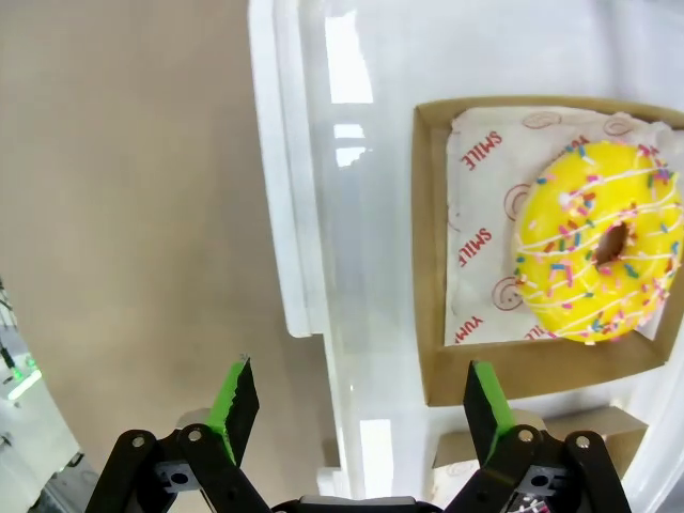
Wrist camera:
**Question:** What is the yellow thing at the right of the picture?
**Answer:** A doughnut with sprinkles

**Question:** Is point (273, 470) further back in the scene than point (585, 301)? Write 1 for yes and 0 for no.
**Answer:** 1

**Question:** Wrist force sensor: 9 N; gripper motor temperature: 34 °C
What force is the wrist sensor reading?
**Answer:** The wrist force sensor reads 9 N.

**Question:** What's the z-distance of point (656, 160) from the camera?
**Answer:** 4.8 inches

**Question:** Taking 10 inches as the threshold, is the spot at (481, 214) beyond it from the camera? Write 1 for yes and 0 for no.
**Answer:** 0

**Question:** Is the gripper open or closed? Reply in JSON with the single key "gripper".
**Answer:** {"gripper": "open"}

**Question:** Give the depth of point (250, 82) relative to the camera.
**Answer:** 6.3 inches

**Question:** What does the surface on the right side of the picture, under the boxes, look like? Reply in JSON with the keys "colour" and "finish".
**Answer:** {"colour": "white", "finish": "glossy"}

